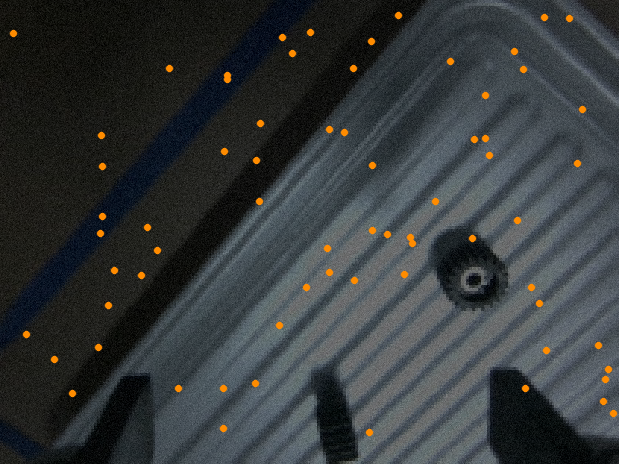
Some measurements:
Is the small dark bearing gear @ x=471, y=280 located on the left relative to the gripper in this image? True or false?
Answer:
False
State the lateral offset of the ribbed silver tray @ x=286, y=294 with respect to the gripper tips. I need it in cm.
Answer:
Estimate: 0.8cm to the left.
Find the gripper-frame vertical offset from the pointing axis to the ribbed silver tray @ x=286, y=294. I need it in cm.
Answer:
That's 1.2cm up, gripper frame.
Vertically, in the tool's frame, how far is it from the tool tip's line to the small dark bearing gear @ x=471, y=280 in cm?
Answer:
Move 2.0cm up.
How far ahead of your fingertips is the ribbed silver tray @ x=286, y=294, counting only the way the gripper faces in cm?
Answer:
Approximately 4.6cm.
